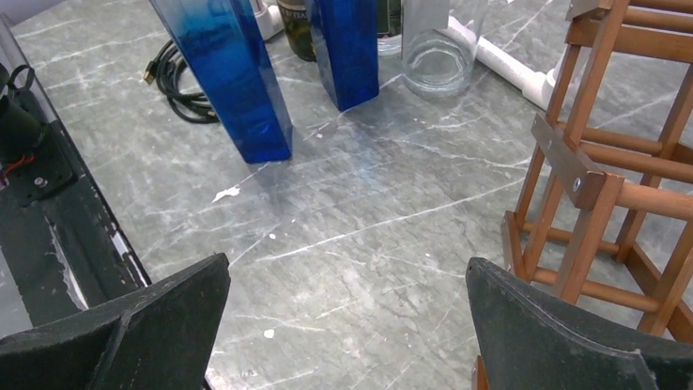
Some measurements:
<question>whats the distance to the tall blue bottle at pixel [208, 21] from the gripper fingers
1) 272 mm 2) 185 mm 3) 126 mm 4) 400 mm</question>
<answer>1</answer>
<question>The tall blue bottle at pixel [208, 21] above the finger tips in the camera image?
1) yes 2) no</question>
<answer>1</answer>
